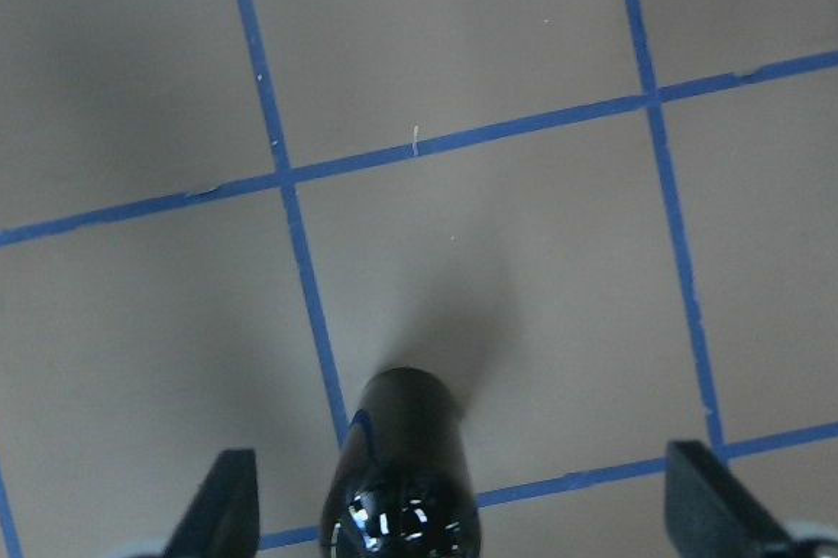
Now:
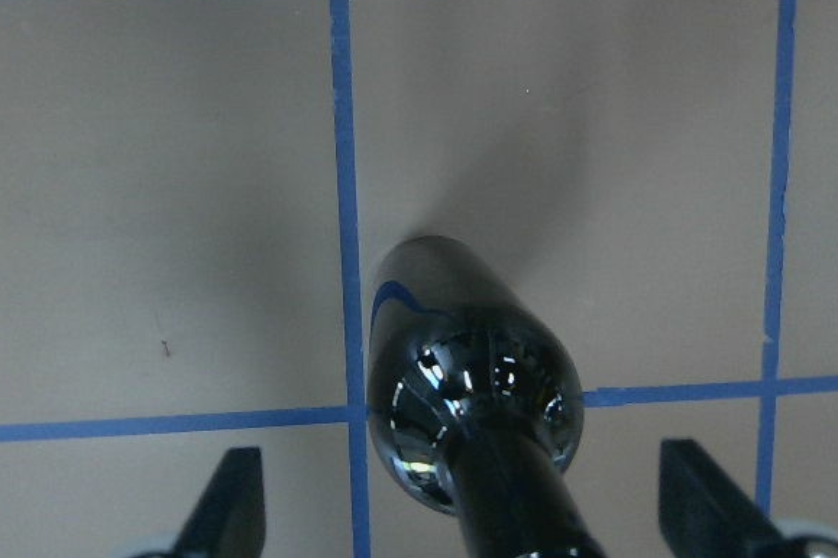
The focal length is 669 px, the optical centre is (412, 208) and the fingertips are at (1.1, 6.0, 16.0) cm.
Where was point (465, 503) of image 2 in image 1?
out of view
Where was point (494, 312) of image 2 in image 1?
[405, 463]
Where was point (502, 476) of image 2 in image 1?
out of view
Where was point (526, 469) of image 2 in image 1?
out of view
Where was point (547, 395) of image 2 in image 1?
[444, 523]
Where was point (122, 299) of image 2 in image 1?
[157, 455]
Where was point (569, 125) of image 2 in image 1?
[495, 259]
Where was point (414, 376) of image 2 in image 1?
[347, 518]
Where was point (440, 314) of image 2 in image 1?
[374, 463]
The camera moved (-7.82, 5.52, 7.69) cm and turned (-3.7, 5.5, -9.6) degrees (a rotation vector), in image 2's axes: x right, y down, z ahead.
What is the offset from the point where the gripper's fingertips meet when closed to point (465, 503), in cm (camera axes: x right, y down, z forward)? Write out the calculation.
Match in image 1: out of view, so can't triangulate
Estimated depth: about 18.3 cm
Right of the camera = (x - centre x) * depth / focal length = (465 - 412) * 18.3 / 669 = 1.4 cm
Down from the camera = (y - centre y) * depth / focal length = (503 - 208) * 18.3 / 669 = 8.1 cm
Offset = (right, down, depth) - fingertips = (1.4, 8.1, 18.3) - (1.1, 6.0, 16.0) = (0.3, 2.1, 2.3) cm
Between the fingers? no
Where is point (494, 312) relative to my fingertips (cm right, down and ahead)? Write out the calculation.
Match in image 1: (405, 463)
Lens distortion: small
Corrected for the turn = (405, 463) rotated by (3.7, -5.5, 9.6) degrees = (303, 407)
Shift in x = 303 - 494 = -191 px
Pixels from centre = 303 - 412 = -109 px
Depth = (focal length * move right - pixels from centre * move ahead) / shift = (669 * (-7.82) - (-109) * 7.69) / (-191) = (-5231.58 - (-838.21)) / (-191) = -4393.37 / (-191) = 23.0 cm
Right of the camera = (x - centre x) * depth / focal length = (494 - 412) * 23.0 / 669 = 2.8 cm
Down from the camera = (y - centre y) * depth / focal length = (312 - 208) * 23.0 / 669 = 3.6 cm
Offset = (right, down, depth) - fingertips = (2.8, 3.6, 23.0) - (1.1, 6.0, 16.0) = (1.7, -2.4, 7.0) cm
Between the fingers? no
